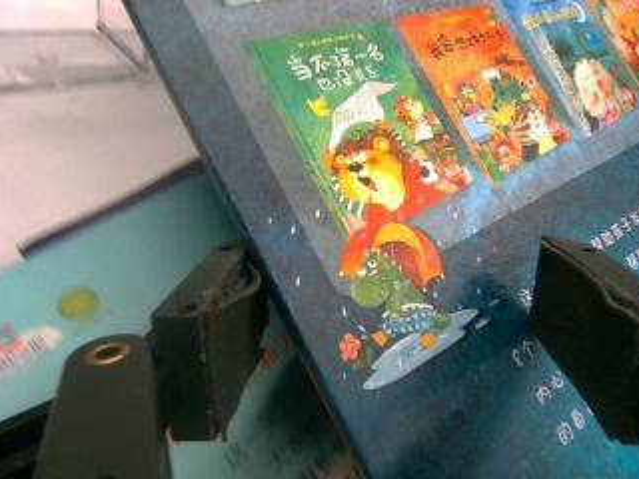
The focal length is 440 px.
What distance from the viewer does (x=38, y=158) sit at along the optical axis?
19.1 centimetres

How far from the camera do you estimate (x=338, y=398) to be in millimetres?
86

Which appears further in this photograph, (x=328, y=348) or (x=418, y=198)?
(x=418, y=198)

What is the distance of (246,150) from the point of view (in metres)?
0.095

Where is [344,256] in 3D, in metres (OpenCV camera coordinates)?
(0.006, 0.004, 0.096)

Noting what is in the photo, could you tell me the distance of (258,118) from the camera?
0.319 ft

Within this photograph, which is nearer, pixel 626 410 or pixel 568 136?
pixel 626 410

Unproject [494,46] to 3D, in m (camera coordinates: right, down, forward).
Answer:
(0.065, -0.072, 0.156)

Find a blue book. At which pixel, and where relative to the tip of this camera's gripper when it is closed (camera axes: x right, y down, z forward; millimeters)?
[490,272], offset (33, 3, 17)

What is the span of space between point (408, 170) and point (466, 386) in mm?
60

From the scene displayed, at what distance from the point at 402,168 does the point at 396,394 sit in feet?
0.200

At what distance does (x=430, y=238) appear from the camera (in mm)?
128

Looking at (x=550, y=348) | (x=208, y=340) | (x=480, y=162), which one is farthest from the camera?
(x=480, y=162)

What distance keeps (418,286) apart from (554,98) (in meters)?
0.098

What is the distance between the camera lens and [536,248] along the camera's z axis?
13.8 centimetres

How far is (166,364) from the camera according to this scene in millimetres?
69

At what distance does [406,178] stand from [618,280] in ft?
0.195

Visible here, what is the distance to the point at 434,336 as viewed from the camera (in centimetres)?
12.0
